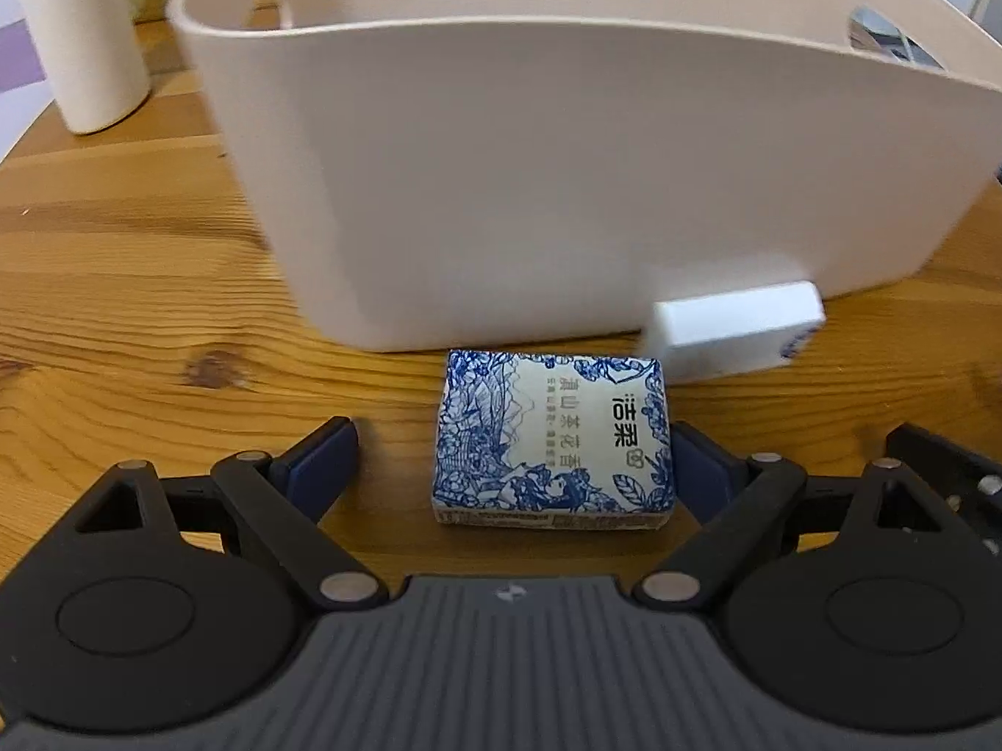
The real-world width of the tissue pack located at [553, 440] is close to 6.0cm.
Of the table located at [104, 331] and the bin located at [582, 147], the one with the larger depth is the table.
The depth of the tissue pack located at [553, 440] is 13.4cm.
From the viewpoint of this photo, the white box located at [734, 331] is 15.5cm away.
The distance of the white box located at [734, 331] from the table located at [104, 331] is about 22.7cm.
